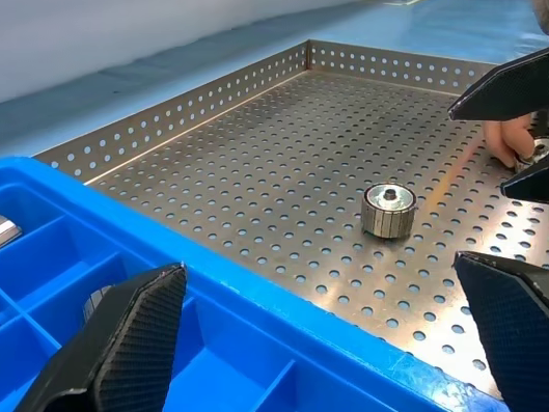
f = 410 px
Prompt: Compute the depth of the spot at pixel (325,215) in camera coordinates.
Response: About 11.7 inches.

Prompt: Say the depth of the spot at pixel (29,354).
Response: About 7.4 inches.

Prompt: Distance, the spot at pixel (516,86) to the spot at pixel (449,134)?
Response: About 7.7 inches.

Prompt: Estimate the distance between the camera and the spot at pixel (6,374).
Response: About 7.2 inches.

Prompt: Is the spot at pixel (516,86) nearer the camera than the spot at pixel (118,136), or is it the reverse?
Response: The spot at pixel (516,86).

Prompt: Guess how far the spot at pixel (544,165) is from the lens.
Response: About 5.5 inches.

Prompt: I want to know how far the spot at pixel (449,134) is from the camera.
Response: About 15.4 inches.

